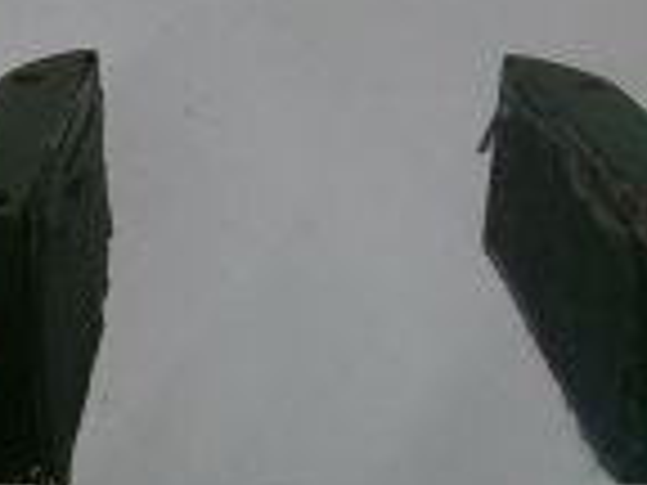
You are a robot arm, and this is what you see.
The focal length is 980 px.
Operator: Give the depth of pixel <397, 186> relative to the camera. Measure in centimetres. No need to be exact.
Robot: ~20 centimetres
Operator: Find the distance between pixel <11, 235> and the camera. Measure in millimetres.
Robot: ~78 millimetres
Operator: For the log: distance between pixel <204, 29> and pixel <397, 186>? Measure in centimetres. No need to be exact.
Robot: ~5 centimetres
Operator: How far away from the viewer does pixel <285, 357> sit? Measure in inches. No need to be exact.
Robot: ~7 inches
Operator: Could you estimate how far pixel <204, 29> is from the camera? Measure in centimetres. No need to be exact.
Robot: ~20 centimetres
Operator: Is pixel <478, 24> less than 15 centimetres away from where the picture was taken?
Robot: no
